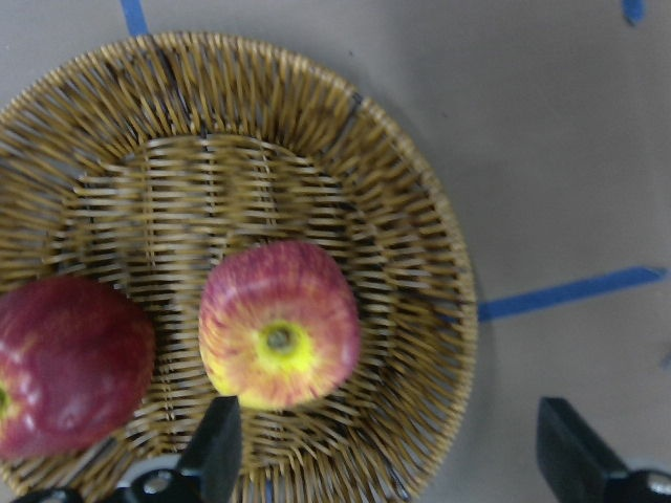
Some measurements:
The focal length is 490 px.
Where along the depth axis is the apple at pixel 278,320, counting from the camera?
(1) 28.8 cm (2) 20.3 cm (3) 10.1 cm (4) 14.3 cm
2
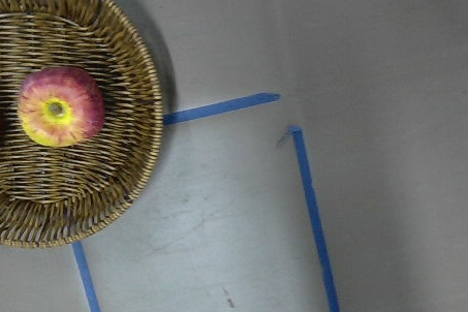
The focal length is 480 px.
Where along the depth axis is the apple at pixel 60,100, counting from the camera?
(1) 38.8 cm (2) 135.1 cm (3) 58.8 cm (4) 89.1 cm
1
